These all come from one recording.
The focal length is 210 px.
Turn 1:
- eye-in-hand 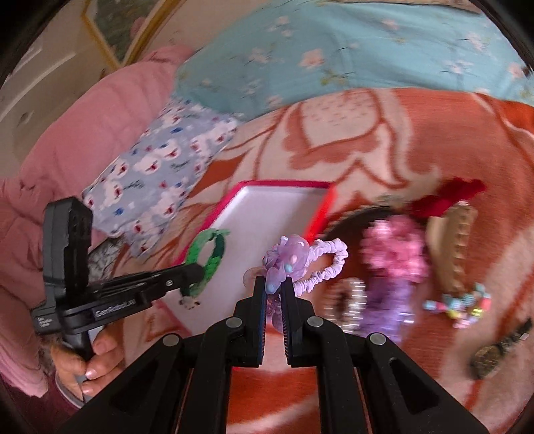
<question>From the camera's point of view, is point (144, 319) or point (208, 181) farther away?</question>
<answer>point (208, 181)</answer>
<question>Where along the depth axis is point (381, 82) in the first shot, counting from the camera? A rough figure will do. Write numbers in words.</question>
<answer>thirty-four centimetres</answer>
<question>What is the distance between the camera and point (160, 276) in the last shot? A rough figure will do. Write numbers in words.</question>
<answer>sixteen centimetres</answer>
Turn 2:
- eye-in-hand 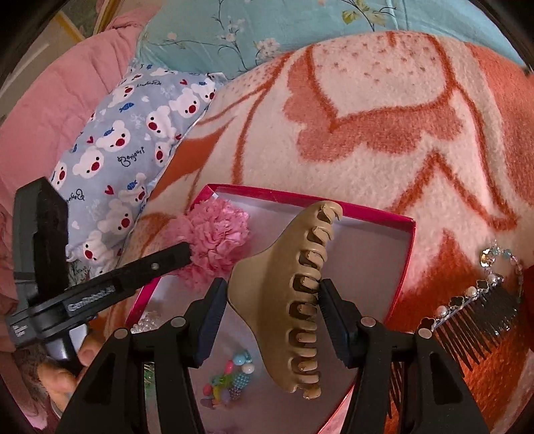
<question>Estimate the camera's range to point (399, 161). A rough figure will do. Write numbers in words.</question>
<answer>fifteen centimetres</answer>
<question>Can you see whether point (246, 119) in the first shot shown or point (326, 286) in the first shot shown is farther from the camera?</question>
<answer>point (246, 119) in the first shot shown</answer>
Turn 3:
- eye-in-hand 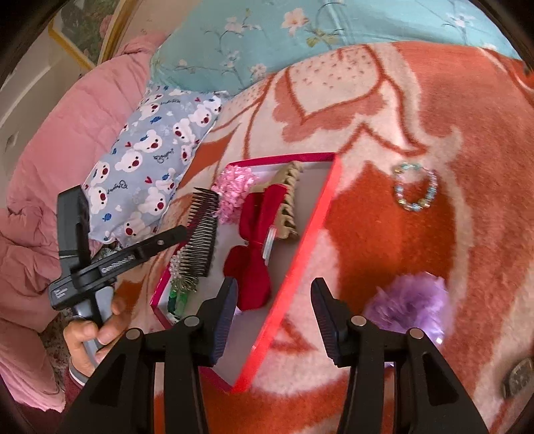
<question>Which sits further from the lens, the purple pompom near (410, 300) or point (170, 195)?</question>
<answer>point (170, 195)</answer>
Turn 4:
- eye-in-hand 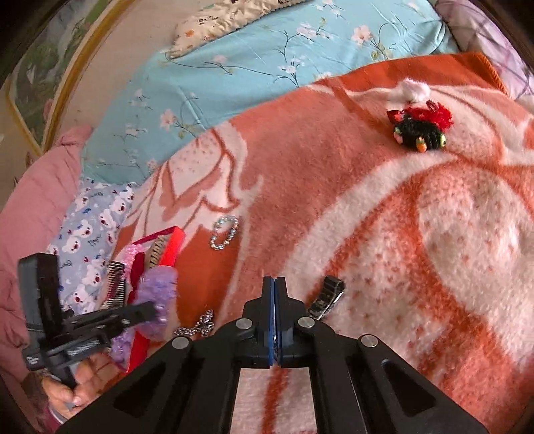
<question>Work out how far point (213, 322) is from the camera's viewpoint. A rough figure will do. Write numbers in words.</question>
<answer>twenty-three centimetres</answer>
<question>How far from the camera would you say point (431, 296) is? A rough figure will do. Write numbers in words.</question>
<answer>eleven centimetres</answer>
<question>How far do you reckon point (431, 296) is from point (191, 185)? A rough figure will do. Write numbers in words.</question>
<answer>fifty-one centimetres</answer>
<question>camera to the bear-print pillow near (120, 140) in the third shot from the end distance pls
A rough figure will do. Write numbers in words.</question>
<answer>twenty-eight centimetres</answer>
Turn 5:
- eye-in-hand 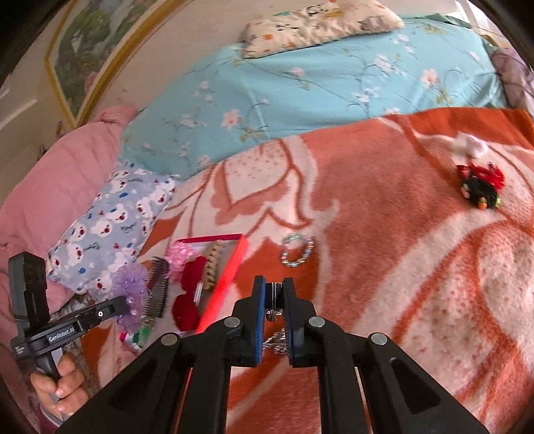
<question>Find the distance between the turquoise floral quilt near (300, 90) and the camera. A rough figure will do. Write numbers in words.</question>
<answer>forty-three centimetres</answer>
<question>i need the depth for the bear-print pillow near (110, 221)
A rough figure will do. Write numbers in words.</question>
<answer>forty-nine centimetres</answer>
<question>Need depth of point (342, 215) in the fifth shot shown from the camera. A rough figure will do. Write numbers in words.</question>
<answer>thirty-four centimetres</answer>
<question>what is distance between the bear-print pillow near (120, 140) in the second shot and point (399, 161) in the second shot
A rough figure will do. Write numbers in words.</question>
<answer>forty-three centimetres</answer>
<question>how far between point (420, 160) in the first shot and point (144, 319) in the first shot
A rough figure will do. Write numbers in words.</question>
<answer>fifty-seven centimetres</answer>
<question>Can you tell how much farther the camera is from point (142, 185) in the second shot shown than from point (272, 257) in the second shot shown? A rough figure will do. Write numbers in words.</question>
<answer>twenty-two centimetres</answer>
